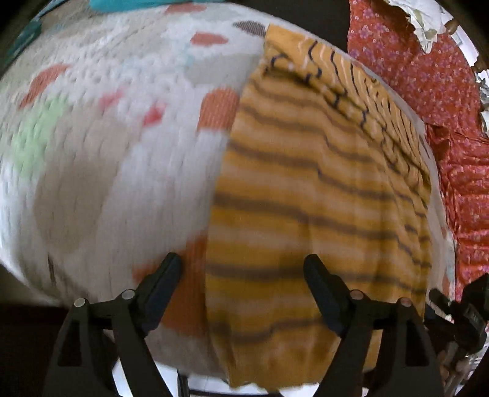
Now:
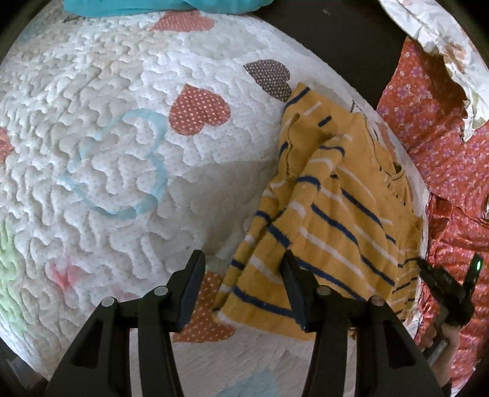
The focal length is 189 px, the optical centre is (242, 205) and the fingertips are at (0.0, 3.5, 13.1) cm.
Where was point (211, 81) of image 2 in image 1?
[212, 30]
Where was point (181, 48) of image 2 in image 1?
[188, 18]
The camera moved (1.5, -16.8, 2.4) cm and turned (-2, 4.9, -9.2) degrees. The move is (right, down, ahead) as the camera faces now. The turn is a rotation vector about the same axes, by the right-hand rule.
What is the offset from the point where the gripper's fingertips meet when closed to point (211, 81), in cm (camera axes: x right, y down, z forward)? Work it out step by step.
Same point in image 1: (212, 30)
Lens distortion: too large to triangulate
Estimated depth ≈ 16.9 cm
Right of the camera ≈ -3.3 cm
Down from the camera ≈ -13.4 cm
Offset = (right, down, depth) - fingertips = (-3.3, -13.4, 16.9) - (0.0, 3.5, 13.1) = (-3.3, -16.9, 3.8) cm
Would closing now pinch that exact spot? no
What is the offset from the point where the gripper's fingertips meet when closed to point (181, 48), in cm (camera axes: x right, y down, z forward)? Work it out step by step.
Same point in image 1: (188, 18)
Lens distortion: too large to triangulate
Estimated depth ≈ 15.9 cm
Right of the camera ≈ -7.4 cm
Down from the camera ≈ -18.9 cm
Offset = (right, down, depth) - fingertips = (-7.4, -18.9, 15.9) - (0.0, 3.5, 13.1) = (-7.4, -22.4, 2.8) cm
Would closing now pinch that exact spot? no
